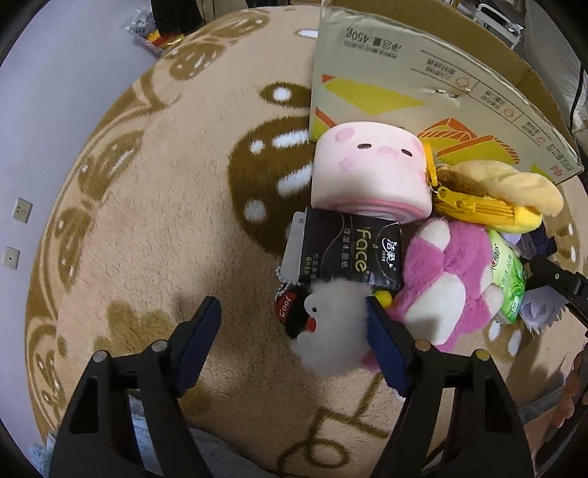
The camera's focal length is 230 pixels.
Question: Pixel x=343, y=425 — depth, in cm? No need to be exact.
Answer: 13 cm

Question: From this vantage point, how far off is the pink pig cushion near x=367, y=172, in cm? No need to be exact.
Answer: 12 cm

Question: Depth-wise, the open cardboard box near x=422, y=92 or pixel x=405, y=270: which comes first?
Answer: The open cardboard box near x=422, y=92

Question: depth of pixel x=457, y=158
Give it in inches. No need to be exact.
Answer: 5 in

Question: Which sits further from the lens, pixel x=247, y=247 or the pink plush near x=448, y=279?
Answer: Pixel x=247, y=247

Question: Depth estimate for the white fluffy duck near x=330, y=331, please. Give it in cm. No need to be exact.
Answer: 11 cm

